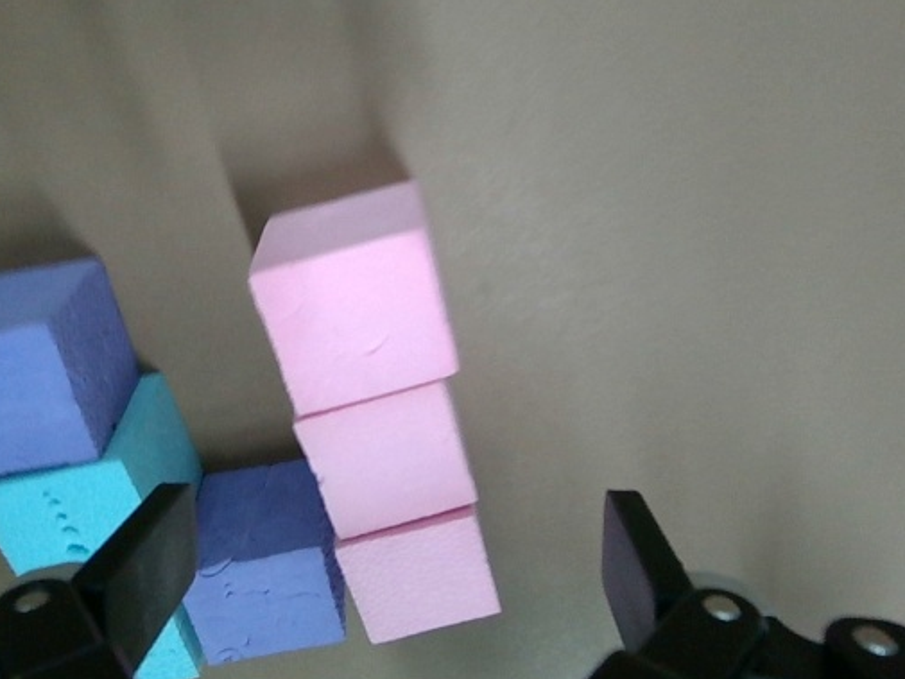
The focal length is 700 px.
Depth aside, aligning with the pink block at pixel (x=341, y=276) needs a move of 2.5 cm left and 5.1 cm up.
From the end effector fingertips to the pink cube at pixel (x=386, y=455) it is 9.8 cm.
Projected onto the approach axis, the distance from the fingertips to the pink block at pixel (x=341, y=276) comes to 7.6 cm.
